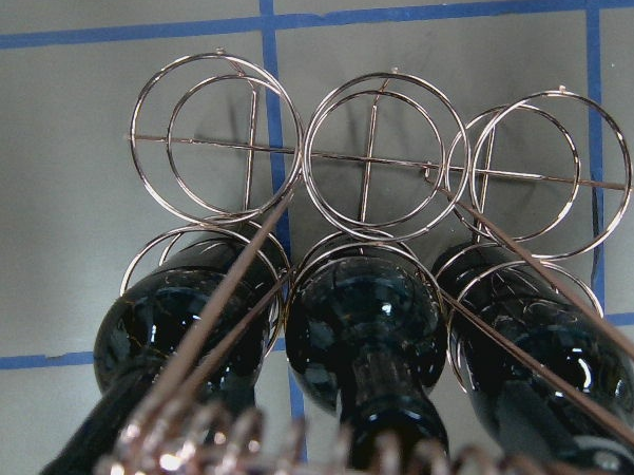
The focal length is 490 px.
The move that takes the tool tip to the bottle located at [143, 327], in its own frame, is 8.9 cm left, 1.4 cm up and 3.4 cm forward.
